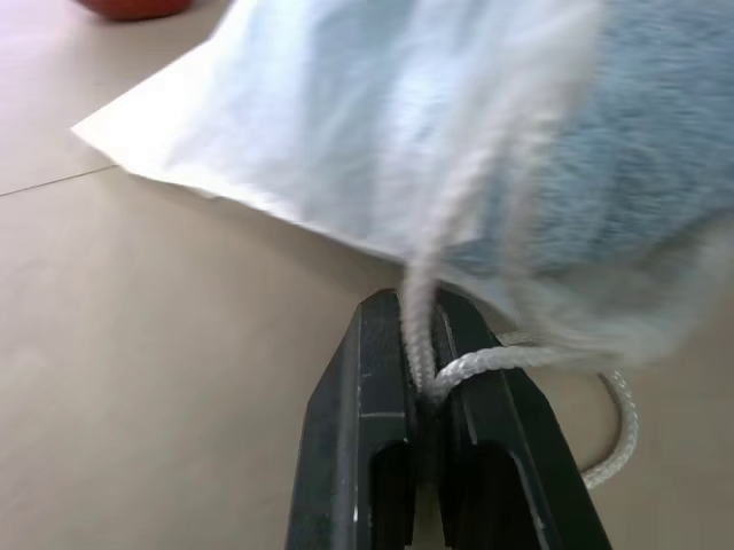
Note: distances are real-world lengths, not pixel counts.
### Please compute the straight-line distance between pixel [213, 311] and pixel [322, 226].
about 3.4 centimetres

### Please compute the straight-line distance between pixel [112, 202] and pixel [384, 298].
about 10.3 centimetres

### Please compute the straight-line distance between pixel [485, 387] and pixel [338, 270].
about 5.6 centimetres

### Give me the depth of pixel [322, 226].
about 10.8 centimetres

### What is the depth value of pixel [485, 387]?
about 6.2 centimetres

### is pixel [384, 298] nearer to camera compared to pixel [132, 146]
yep

### What's the distance from my viewpoint to pixel [213, 311]?
about 11.0 centimetres

